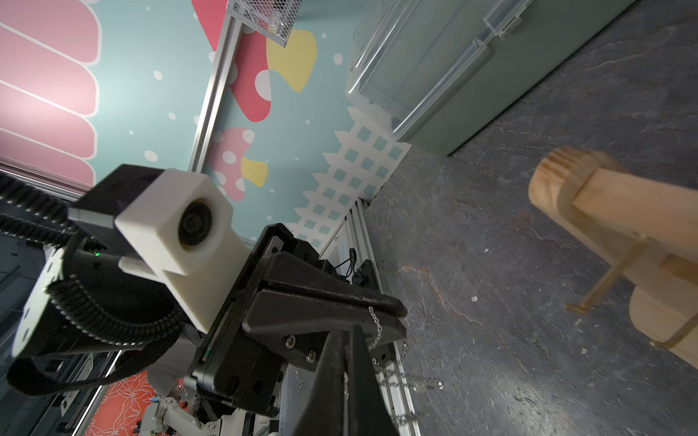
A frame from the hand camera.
The camera's distance to the stand at 589,197 comes out to 9.3 cm.
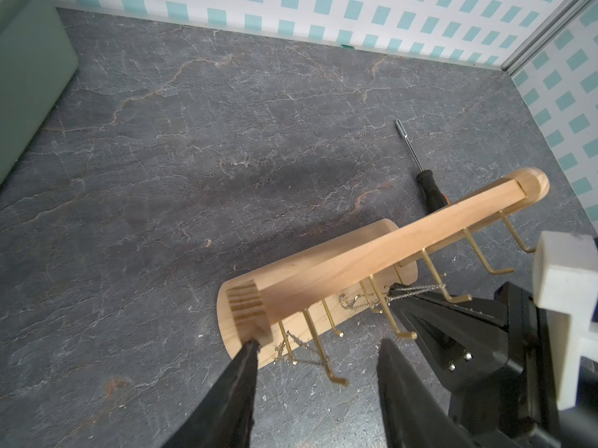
The camera's distance to the point at 474,409 comes out to 16.4 cm.
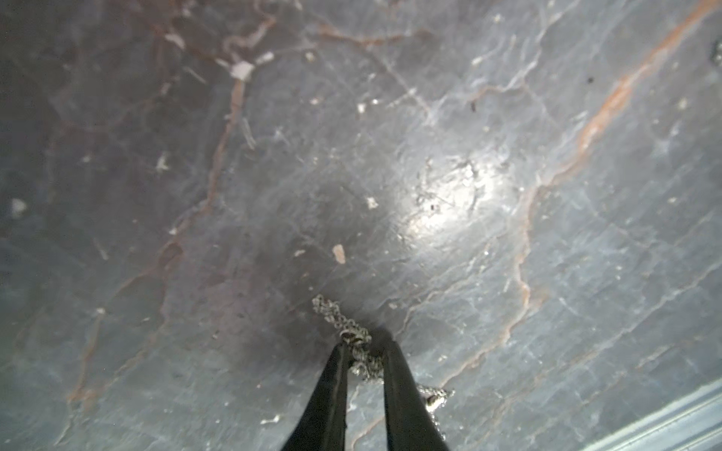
The camera's distance to the bench at 468,156 comes out to 7.6 cm.
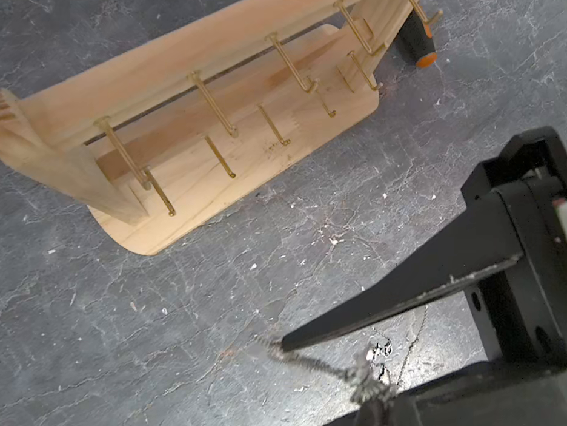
The camera's distance to the jewelry display stand at 238,32 comes out to 18.7 cm.
